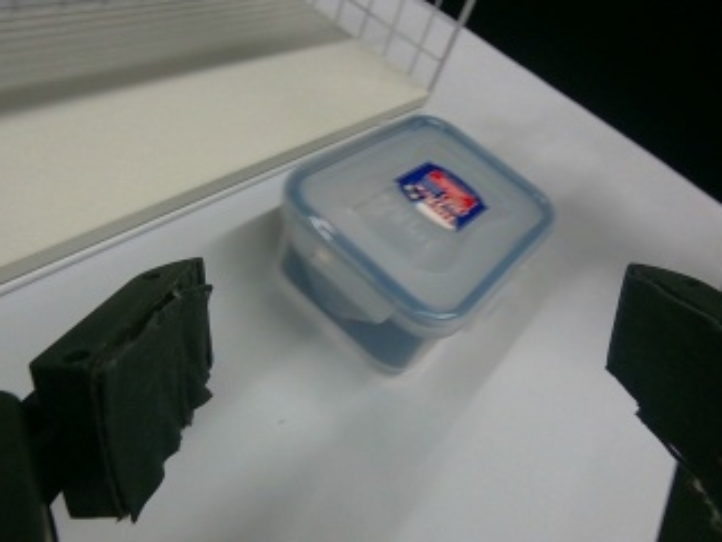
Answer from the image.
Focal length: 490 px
Question: Figure out whether pixel x=650, y=346 or pixel x=229, y=147 is nearer the camera.
Answer: pixel x=650, y=346

Question: depth from camera for pixel x=310, y=231
(Unit: centimeters)
Answer: 19.1

Question: In this photo, does pixel x=219, y=518 lie less than 40 centimeters from the point the shot was taken from? (Y/N)
Answer: Y

Question: Find the distance between pixel x=235, y=504 and the camera. (Unit: centimeters)
Answer: 16.3

Question: Pixel x=314, y=394 and pixel x=650, y=346: distance, in centimeters?
Answer: 13.8

Question: Give the depth of pixel x=696, y=326 relative to the camera. (Unit: centimeters)
Answer: 7.4

